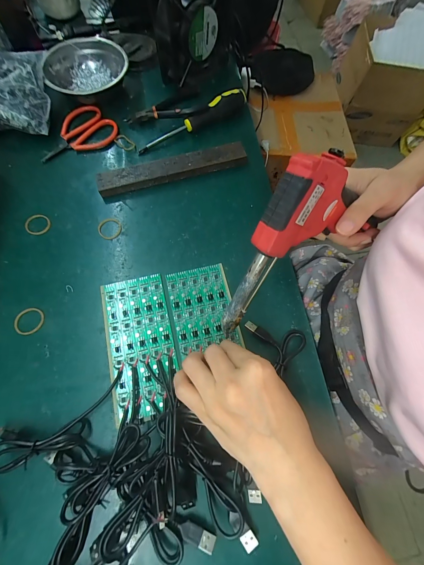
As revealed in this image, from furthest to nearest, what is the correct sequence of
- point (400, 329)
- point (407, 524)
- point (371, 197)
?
point (407, 524), point (371, 197), point (400, 329)

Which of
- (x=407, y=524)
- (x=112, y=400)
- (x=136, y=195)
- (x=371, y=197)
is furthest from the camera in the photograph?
(x=407, y=524)

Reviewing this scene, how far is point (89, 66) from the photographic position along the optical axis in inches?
16.05

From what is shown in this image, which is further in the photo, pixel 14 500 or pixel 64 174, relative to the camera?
pixel 64 174

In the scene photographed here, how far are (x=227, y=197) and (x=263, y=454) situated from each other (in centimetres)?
29.3

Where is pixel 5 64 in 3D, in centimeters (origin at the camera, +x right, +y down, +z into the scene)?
(-28.6, -30.2, 33.9)

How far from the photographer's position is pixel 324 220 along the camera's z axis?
0.221 meters

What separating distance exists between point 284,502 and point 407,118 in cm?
178.4

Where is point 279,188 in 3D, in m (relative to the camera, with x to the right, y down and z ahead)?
(0.055, -0.076, 0.198)

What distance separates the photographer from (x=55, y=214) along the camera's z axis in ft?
1.069

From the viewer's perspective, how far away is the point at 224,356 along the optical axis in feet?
0.688

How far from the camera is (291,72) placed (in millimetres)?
841

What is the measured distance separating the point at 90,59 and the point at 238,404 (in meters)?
0.556

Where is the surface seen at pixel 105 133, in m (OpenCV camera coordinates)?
(-0.164, -0.229, 0.376)

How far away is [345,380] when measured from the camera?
309 millimetres

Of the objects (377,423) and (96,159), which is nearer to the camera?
(377,423)

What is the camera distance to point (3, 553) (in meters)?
0.210

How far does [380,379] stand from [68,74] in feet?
1.969

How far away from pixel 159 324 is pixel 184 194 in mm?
184

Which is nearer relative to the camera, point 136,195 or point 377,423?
point 377,423

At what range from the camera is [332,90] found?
35.11 inches

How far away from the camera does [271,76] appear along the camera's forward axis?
2.639ft

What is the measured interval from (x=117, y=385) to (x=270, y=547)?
0.656 feet
